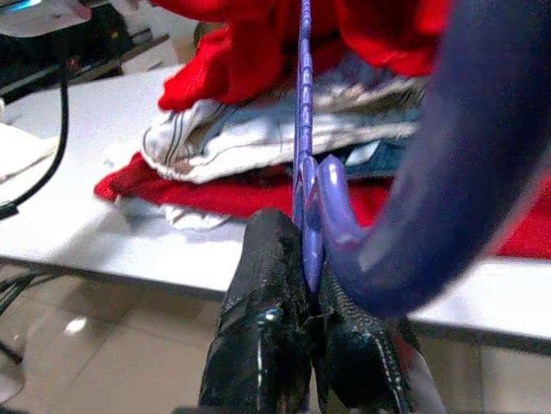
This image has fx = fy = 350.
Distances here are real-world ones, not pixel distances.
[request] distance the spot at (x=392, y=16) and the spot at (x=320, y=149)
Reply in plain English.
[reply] Approximately 3.9 in.
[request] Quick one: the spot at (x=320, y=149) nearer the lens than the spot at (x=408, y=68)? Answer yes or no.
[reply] No.
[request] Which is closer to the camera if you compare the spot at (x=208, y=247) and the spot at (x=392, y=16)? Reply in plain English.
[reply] the spot at (x=392, y=16)
